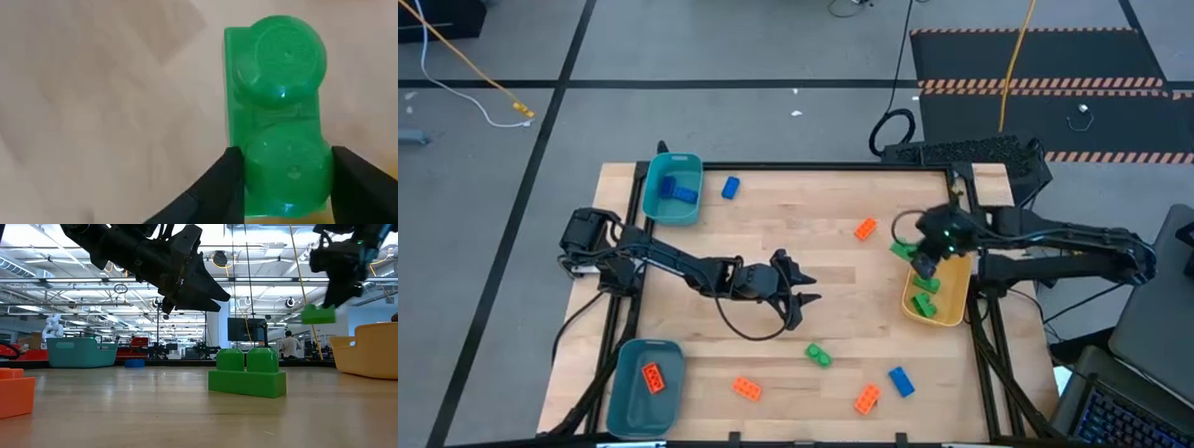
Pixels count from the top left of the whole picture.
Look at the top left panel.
- What's the length of the vector from point <25, 109> to the green brick at <276, 116>, in cm? Tell me briefly.
- A string stretched from point <25, 109> to the green brick at <276, 116> would measure 25.4 cm.
- Looking at this photo, what's the depth of point <226, 17>, in cm? Tell me briefly.
- The distance from the camera to point <226, 17> is 25.1 cm.
- Can you tell how much farther the camera is from point <25, 109> than from point <396, 114>, in cm? Tell me briefly.
- Point <25, 109> is more remote from the camera than point <396, 114> by 9.7 cm.
- Work out how far the green brick at <276, 116> is from the camera's viewpoint. Measure in cm. Tell me briefly.
- Seen from the camera, the green brick at <276, 116> lies at a depth of 10.2 cm.
- Tell me the distance between point <50, 65> and point <195, 163>. Measure in cm. Tell me briefly.
- The actual distance between point <50, 65> and point <195, 163> is close to 14.6 cm.
- How far do you reckon point <24, 75> is from point <226, 17>, in cm? Tell me briefly.
- The estimated distance from point <226, 17> to point <24, 75> is 17.3 cm.
